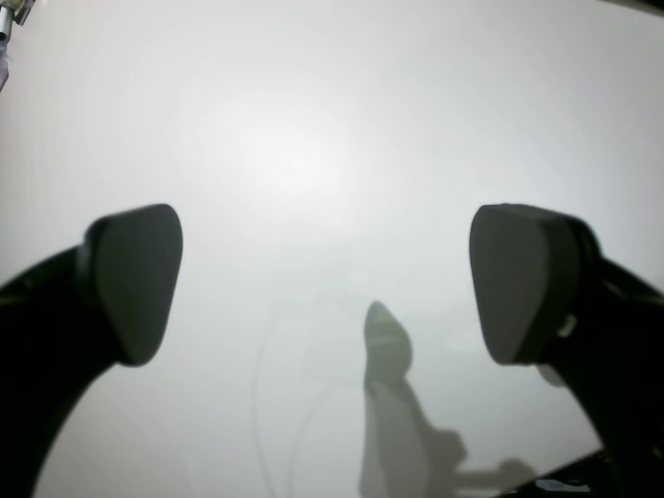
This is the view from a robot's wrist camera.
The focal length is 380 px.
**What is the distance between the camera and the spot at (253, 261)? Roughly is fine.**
30 cm

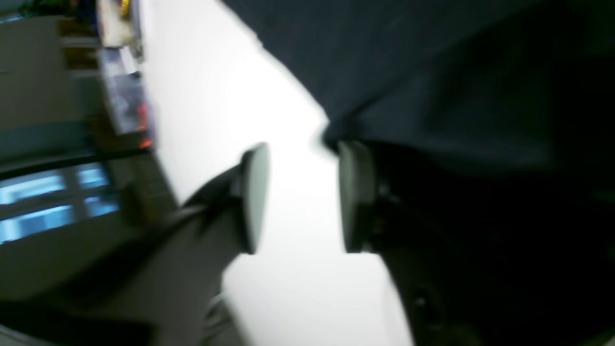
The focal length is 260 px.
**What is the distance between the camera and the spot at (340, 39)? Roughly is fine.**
15 cm

